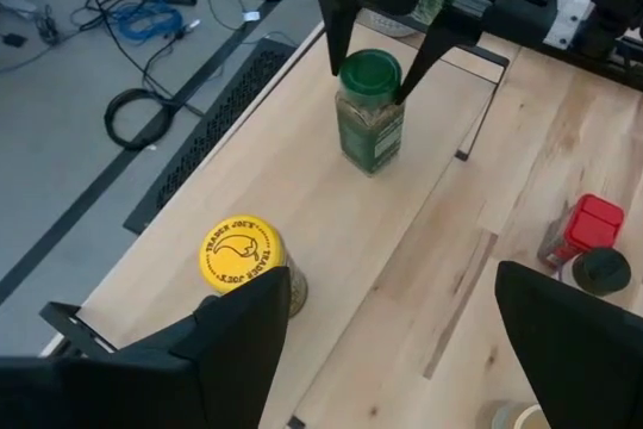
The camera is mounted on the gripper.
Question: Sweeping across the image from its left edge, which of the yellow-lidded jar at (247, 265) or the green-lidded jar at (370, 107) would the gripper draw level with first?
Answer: the yellow-lidded jar

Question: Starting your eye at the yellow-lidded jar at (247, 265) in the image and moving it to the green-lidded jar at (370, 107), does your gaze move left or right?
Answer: right

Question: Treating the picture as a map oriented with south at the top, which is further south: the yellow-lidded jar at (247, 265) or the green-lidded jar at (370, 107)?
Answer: the green-lidded jar

